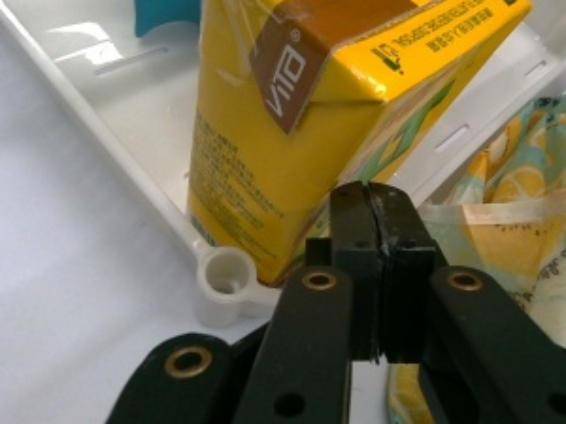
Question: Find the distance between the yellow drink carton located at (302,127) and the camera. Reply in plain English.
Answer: From where the picture was taken, the yellow drink carton located at (302,127) is about 7.7cm away.

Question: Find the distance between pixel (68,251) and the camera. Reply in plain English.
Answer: From where the picture was taken, pixel (68,251) is about 15.0cm away.

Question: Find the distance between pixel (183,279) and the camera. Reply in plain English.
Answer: From where the picture was taken, pixel (183,279) is about 15.3cm away.

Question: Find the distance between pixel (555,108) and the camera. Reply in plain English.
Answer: From where the picture was taken, pixel (555,108) is about 19.4cm away.

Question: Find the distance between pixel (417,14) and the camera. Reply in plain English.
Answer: From where the picture was taken, pixel (417,14) is about 7.4cm away.

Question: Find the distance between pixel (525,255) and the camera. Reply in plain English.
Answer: From where the picture was taken, pixel (525,255) is about 12.2cm away.

